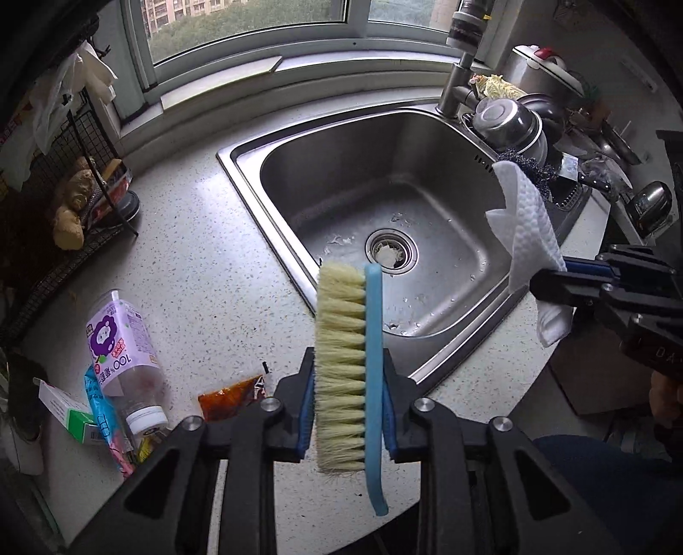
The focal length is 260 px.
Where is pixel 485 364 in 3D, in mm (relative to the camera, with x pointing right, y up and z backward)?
(143, -81, -226)

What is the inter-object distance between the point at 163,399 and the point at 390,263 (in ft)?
1.43

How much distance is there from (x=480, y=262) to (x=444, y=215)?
0.434ft

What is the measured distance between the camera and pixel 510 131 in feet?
1.17

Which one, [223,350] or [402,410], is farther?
[223,350]

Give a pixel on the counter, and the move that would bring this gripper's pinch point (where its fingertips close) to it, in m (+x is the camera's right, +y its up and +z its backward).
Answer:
(205,265), offset (-0.145, 0.055, -0.112)

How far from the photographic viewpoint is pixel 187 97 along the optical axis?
0.25m

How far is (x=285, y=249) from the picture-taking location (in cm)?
26.5

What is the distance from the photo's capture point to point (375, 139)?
1.404 ft

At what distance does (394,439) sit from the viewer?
0.225 ft

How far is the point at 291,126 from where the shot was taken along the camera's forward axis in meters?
0.35

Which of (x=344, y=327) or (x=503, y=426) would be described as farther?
(x=344, y=327)

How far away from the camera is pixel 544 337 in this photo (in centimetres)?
10.9

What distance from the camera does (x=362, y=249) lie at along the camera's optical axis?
1.651 ft

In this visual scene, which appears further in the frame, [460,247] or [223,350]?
[460,247]

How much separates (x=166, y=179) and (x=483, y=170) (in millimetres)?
535

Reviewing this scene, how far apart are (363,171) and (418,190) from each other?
152mm

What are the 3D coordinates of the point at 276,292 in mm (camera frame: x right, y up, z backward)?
(-64, -7, -239)
